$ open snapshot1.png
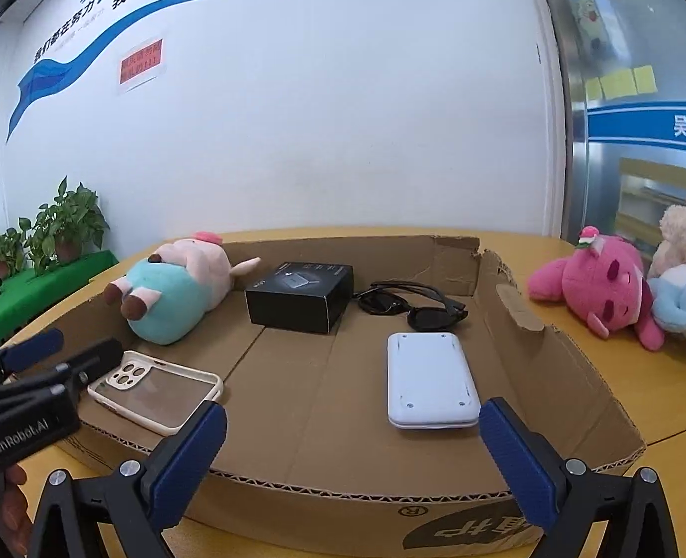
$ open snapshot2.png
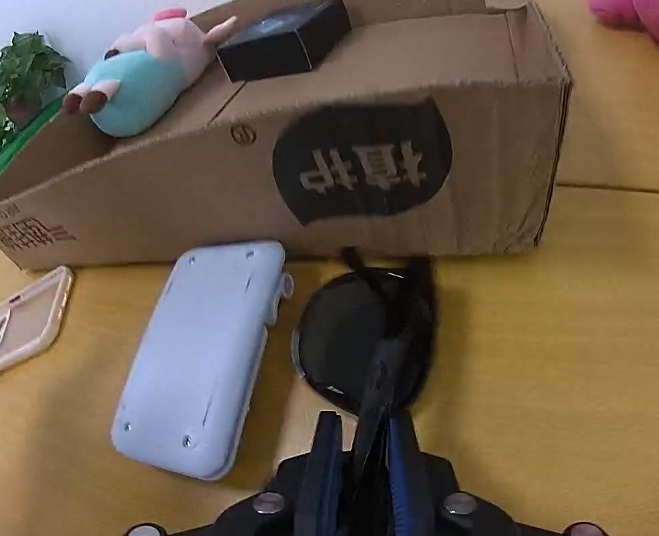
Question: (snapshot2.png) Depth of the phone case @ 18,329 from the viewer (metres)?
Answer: ~0.263 meters

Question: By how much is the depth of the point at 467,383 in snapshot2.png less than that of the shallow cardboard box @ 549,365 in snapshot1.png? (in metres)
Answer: 0.039 meters

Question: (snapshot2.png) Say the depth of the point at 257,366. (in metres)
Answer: ~0.150 meters

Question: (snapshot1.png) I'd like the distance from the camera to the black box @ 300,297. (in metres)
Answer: ~0.315 meters

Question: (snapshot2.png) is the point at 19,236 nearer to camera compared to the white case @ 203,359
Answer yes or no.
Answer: no

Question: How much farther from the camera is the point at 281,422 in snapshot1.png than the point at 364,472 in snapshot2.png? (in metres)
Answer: 0.106 meters

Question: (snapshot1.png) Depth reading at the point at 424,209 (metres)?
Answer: ~0.866 meters

